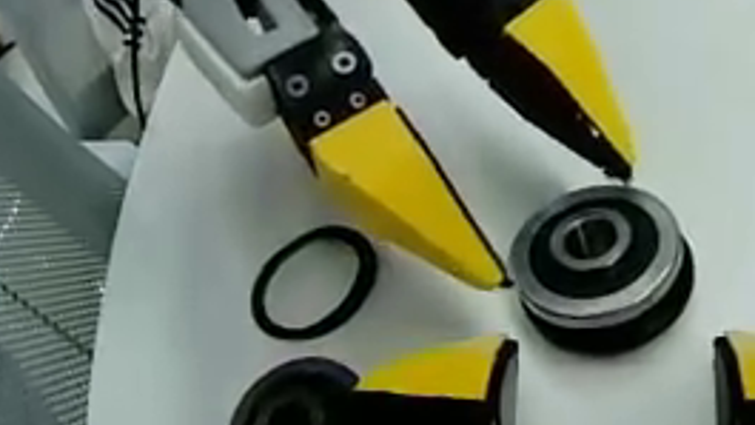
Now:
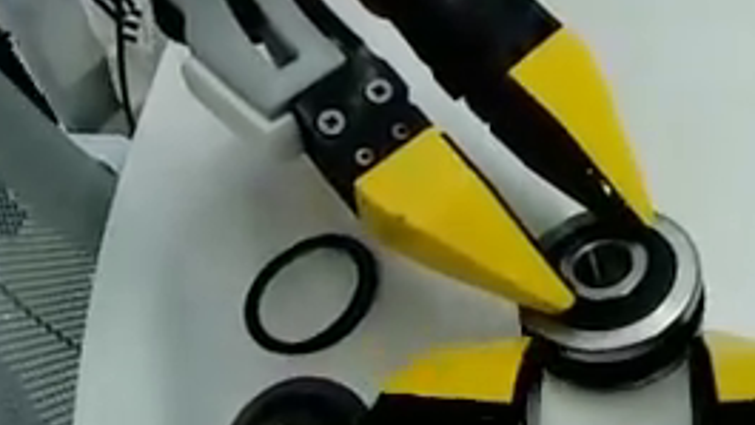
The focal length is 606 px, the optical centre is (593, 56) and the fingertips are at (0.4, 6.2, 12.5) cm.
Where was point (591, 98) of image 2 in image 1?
[580, 53]
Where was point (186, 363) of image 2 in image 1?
[196, 350]
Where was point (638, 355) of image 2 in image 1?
[621, 321]
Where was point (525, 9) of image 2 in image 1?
out of view
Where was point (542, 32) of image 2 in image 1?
out of view
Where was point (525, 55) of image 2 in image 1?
[521, 12]
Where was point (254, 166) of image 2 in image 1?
[262, 159]
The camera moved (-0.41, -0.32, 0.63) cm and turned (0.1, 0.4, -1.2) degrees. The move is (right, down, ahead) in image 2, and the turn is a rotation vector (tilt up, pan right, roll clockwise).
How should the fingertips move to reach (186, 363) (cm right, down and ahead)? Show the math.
In image 1: (196, 350)
Lens distortion: too large to triangulate
Depth by eye: about 13.4 cm
Right of the camera: about -12.2 cm
Down from the camera: about 9.2 cm
From the fingertips = (right, down, depth) - fingertips = (-12.2, 9.2, 13.4) - (0.4, 6.2, 12.5) = (-12.6, 3.0, 0.9) cm
Between the fingers? no
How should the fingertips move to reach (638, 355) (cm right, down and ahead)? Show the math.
In image 1: (621, 321)
Lens distortion: too large to triangulate
Depth by eye: about 11.3 cm
Right of the camera: about 0.9 cm
Down from the camera: about 6.1 cm
From the fingertips = (right, down, depth) - fingertips = (0.9, 6.1, 11.3) - (0.4, 6.2, 12.5) = (0.5, -0.1, -1.2) cm
Between the fingers? yes
